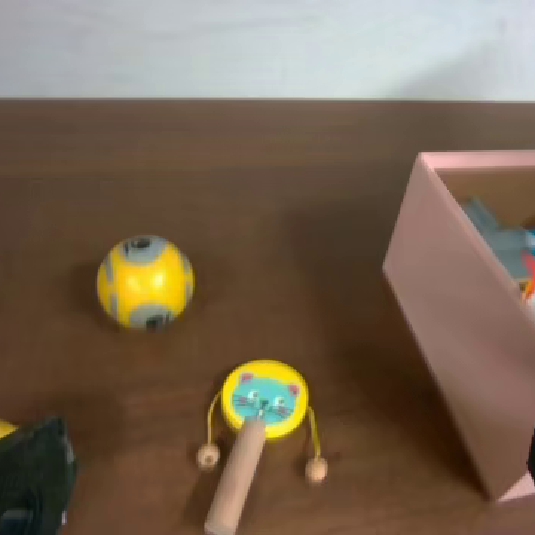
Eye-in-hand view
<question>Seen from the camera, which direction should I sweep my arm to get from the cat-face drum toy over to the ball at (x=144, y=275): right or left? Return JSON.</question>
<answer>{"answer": "left"}</answer>
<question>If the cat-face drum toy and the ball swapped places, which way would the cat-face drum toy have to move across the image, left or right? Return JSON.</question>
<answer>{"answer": "left"}</answer>
